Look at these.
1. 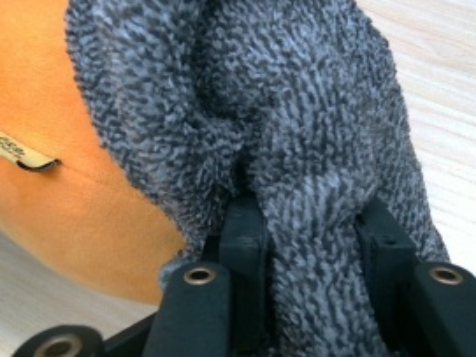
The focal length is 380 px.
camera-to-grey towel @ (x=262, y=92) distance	7.9cm
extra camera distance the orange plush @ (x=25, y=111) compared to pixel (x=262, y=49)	2.5cm
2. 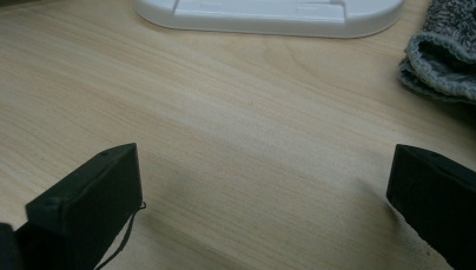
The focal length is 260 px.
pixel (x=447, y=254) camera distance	6.6cm
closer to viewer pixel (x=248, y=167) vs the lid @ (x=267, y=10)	pixel (x=248, y=167)
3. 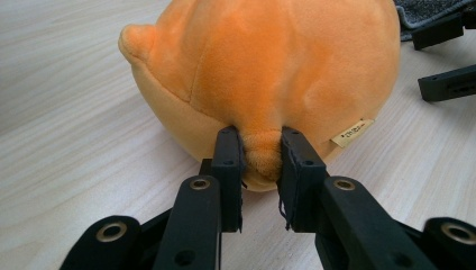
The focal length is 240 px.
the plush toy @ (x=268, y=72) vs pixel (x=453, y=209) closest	the plush toy @ (x=268, y=72)
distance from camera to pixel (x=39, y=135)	15.6cm
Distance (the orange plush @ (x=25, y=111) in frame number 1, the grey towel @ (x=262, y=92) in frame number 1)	6.6cm
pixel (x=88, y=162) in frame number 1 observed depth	10.3cm
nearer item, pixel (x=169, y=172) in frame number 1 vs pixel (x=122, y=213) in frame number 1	pixel (x=169, y=172) in frame number 1
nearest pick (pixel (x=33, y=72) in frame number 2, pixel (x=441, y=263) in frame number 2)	pixel (x=441, y=263) in frame number 2
